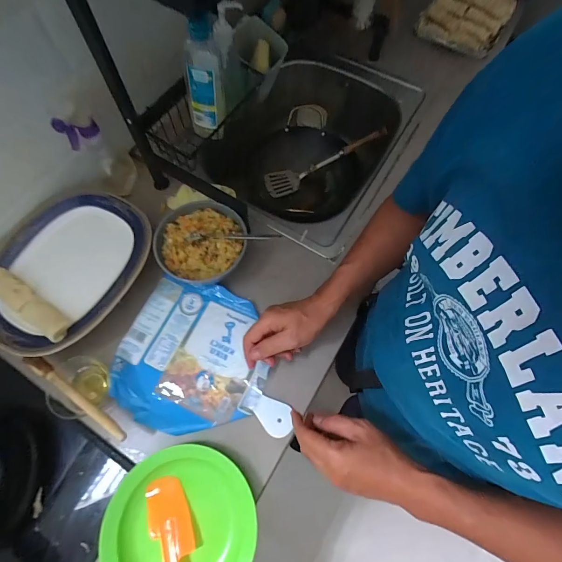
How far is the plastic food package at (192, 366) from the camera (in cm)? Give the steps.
Opposite edges: (177, 281), (177, 435)
Real size ≈ 26.2 cm
Size in the image = 435 - 281 = 154 px
Focal length ≈ 320 px
Distance from the camera = focal length × real size / size in the image = 320 × 26.2 / 154 = 54.4 cm
